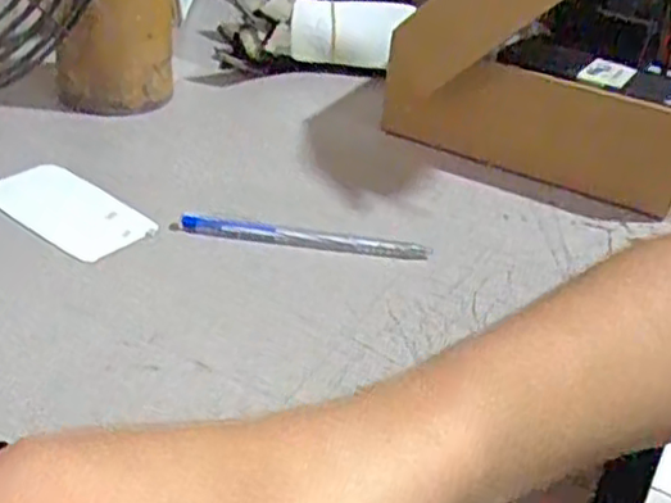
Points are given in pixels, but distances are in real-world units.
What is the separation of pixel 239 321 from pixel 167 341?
3.6 cm

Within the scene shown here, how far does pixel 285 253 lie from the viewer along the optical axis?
0.444 m

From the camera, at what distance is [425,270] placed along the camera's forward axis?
0.445 meters

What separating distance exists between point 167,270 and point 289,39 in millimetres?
307

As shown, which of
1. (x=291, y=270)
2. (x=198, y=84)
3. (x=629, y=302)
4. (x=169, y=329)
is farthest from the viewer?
(x=198, y=84)

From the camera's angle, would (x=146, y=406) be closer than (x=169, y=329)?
Yes

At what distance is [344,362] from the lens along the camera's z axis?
0.379 meters

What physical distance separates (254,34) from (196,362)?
1.231 feet

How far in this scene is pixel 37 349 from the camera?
362 millimetres

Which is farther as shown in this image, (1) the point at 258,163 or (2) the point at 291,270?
(1) the point at 258,163

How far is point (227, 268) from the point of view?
425 millimetres

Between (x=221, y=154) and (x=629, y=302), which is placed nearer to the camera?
(x=629, y=302)

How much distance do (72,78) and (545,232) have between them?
1.086 ft

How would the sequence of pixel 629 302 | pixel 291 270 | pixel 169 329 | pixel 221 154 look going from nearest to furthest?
pixel 629 302
pixel 169 329
pixel 291 270
pixel 221 154

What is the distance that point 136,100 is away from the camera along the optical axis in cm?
56.8

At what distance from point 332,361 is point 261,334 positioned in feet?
0.121

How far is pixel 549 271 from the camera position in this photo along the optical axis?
46.1cm

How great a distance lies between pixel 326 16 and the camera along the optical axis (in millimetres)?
659

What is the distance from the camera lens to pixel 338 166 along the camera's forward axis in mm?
533

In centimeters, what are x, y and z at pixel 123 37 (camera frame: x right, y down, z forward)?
(-14.2, -14.3, 54.0)

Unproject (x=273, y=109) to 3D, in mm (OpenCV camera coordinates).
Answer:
(-45, -104, 593)

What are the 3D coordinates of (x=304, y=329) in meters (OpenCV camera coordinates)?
(-0.015, 0.038, 0.394)

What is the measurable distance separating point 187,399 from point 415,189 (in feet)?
0.765
